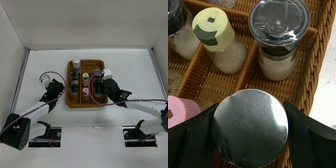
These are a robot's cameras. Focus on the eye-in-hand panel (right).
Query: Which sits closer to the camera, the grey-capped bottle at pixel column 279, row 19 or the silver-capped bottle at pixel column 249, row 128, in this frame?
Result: The silver-capped bottle.
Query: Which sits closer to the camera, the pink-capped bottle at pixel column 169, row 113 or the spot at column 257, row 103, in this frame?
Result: The spot at column 257, row 103.
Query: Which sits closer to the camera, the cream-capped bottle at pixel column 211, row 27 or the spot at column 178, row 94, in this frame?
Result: The cream-capped bottle at pixel column 211, row 27.
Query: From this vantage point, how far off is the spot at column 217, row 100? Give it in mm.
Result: Around 278 millimetres.
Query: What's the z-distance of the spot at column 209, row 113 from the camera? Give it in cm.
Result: Around 11.4 centimetres.
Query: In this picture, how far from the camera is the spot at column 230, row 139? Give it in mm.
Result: Around 101 millimetres.
